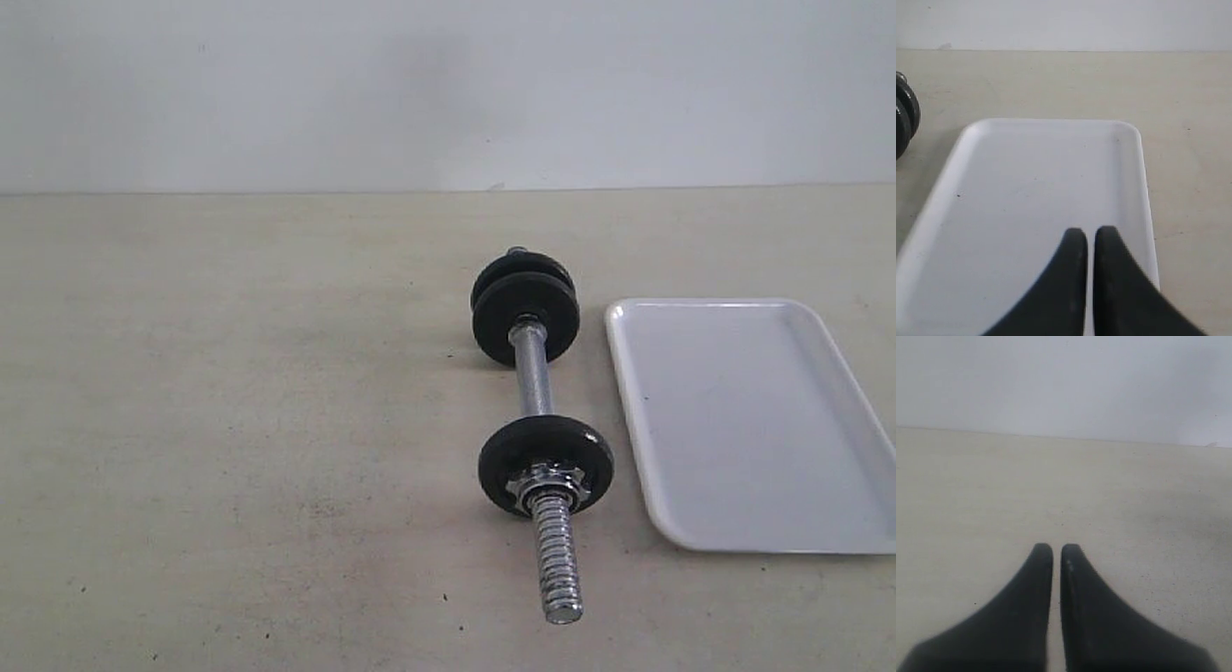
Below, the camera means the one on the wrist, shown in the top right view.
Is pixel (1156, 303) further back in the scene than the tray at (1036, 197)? No
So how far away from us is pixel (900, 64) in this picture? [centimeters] 63.1
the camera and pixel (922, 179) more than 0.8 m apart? No
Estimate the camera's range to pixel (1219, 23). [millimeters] 612
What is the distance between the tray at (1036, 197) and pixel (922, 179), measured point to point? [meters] 0.116
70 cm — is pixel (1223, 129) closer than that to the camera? Yes
